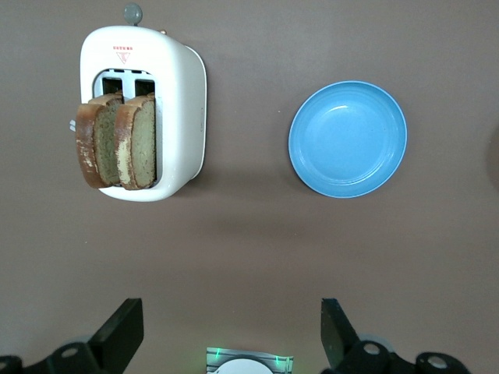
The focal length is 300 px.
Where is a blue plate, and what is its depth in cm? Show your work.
Pixel: (348, 130)
Edge pixels: (289, 139), (406, 139)
Apparent size = 406 − 289 = 117 px
Actual size ≈ 19.6 cm
Depth = focal length × actual size / apparent size = 300 × 19.6 / 117 = 50.3 cm
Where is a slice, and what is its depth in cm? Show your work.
Pixel: (96, 116)
Edge pixels: (95, 188), (100, 97)
Apparent size = √((100 − 95)² + (188 − 97)²) = 91 px
Actual size ≈ 10.5 cm
Depth = focal length × actual size / apparent size = 300 × 10.5 / 91 = 34.6 cm
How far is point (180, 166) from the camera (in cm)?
41.4
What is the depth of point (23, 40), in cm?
51.8
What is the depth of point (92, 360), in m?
0.100
